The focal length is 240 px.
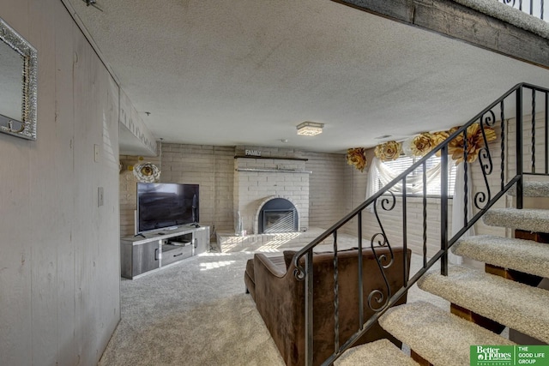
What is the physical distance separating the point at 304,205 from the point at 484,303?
483cm

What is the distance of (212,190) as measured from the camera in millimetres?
5840

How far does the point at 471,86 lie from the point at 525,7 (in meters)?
0.77

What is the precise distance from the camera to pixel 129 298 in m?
2.93

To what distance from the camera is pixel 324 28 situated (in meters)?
1.49

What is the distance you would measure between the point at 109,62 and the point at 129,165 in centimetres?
361

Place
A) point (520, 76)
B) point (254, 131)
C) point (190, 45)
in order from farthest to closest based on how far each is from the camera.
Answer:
point (254, 131)
point (520, 76)
point (190, 45)

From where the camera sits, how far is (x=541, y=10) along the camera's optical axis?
205cm

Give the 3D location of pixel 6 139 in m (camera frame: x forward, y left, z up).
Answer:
(0.88, 0.97, 0.16)

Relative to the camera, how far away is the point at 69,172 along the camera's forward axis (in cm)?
137

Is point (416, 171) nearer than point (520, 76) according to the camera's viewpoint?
No

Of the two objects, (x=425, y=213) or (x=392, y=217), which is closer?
(x=425, y=213)

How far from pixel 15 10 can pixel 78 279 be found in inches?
53.5

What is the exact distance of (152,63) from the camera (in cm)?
193

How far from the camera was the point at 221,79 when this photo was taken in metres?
2.19

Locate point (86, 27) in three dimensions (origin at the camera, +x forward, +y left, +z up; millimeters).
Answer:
(1481, 1148, 952)

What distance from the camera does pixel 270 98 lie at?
8.68 ft

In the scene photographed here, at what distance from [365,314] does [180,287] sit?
2.46m

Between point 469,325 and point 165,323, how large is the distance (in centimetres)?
247

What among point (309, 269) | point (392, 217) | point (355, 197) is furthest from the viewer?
point (355, 197)

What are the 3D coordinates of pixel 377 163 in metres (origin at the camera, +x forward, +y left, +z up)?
(5.70, -2.42, 0.46)

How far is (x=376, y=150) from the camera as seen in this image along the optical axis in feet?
18.2

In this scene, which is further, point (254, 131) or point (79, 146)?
point (254, 131)
